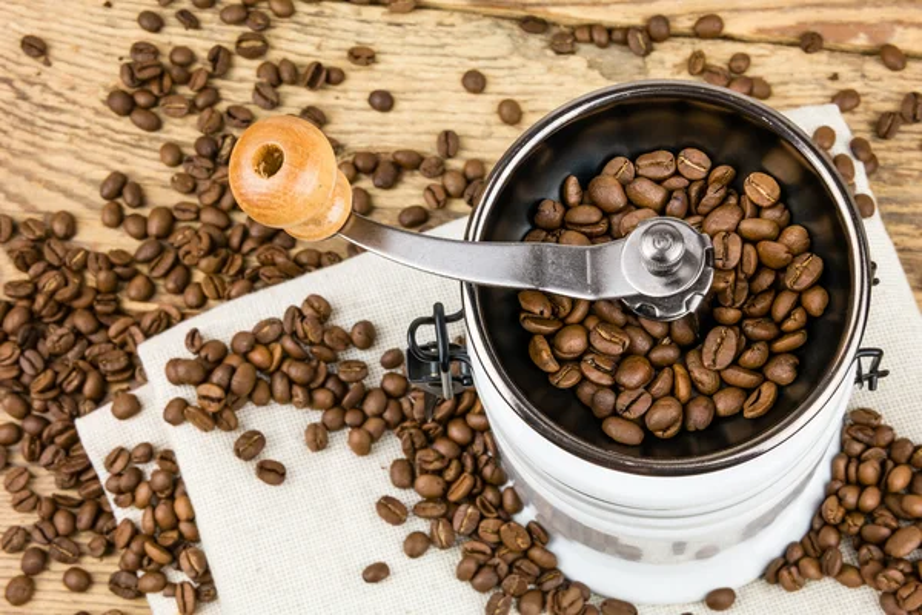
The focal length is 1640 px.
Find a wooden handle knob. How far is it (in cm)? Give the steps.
Pixel: (289, 179)
Opposite edges: (246, 129), (338, 229)
Size in pixels = sqrt((338 - 246)^2 + (229 - 129)^2) = 136 px
True size: about 3.2 cm
Depth = focal length * true size / size in pixels = 1640 * 3.2 / 136 = 38.6 cm
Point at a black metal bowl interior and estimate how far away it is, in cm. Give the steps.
Pixel: (632, 140)
Opposite edges: (494, 359), (816, 152)
Size in pixels = sqrt((816 - 494)^2 + (359 - 152)^2) = 383 px
True size: about 10.7 cm
Depth = focal length * true size / size in pixels = 1640 * 10.7 / 383 = 45.8 cm
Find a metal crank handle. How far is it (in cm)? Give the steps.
Pixel: (321, 209)
Opposite edges: (229, 172), (704, 292)
Size in pixels = sqrt((704 - 229)^2 + (292 - 172)^2) = 490 px
True size: about 12.6 cm
Depth = focal length * true size / size in pixels = 1640 * 12.6 / 490 = 42.2 cm
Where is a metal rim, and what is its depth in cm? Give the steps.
Pixel: (855, 262)
Opposite edges: (661, 80), (692, 474)
Size in pixels = sqrt((692 - 661)^2 + (474 - 80)^2) = 395 px
True size: about 10.4 cm
Depth = focal length * true size / size in pixels = 1640 * 10.4 / 395 = 43.2 cm
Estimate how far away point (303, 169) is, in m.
0.39
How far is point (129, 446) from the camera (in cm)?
59.0
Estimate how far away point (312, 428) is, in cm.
56.9
